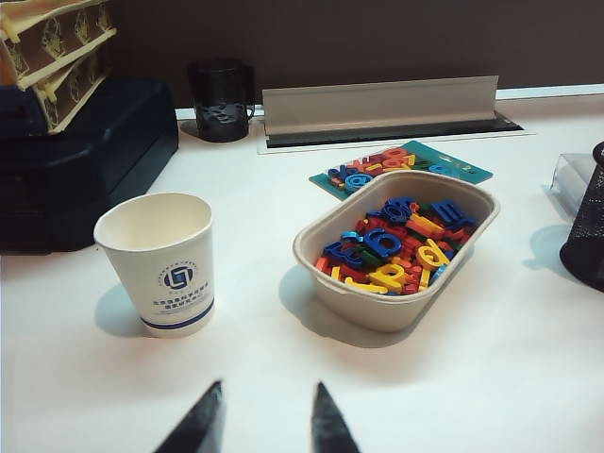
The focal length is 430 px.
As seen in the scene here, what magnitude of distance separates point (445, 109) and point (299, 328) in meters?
0.505

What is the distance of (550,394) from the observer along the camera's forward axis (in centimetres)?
26.3

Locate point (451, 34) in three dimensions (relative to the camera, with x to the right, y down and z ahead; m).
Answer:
(0.215, -0.294, 0.655)

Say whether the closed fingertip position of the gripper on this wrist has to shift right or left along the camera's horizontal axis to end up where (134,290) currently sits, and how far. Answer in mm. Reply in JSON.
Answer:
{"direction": "left", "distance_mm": 105}

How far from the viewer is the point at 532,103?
72.5 cm

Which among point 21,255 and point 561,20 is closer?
point 21,255

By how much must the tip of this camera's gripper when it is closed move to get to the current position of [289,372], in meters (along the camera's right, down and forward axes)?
(-0.004, 0.057, 0.187)

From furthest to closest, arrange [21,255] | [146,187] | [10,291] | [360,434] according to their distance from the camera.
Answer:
[146,187] > [21,255] > [10,291] > [360,434]

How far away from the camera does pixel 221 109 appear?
59.5cm

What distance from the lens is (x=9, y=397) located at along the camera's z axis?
0.270 metres

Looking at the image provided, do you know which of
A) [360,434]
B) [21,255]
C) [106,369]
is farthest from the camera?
[21,255]

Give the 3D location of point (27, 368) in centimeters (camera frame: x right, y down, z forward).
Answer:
(-19.0, 9.5, 28.9)

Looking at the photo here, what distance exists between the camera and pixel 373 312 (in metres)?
0.286

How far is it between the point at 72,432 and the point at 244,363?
0.106 metres

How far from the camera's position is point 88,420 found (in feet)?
0.841

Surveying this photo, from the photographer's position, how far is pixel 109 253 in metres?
0.263

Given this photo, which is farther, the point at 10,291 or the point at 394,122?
the point at 394,122

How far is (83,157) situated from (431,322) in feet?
1.044

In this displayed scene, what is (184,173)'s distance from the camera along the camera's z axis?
535 mm

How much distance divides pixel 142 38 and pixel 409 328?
0.541m

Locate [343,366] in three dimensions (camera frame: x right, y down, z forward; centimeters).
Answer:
(2.2, 9.2, 28.4)

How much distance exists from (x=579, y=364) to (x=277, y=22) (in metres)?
0.553

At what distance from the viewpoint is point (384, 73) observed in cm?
67.6

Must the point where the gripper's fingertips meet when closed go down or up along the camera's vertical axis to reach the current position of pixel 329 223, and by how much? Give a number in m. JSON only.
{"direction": "up", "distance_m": 0.042}

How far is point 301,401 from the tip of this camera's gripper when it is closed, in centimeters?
18.2

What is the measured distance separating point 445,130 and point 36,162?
514 mm

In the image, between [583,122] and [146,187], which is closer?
[146,187]
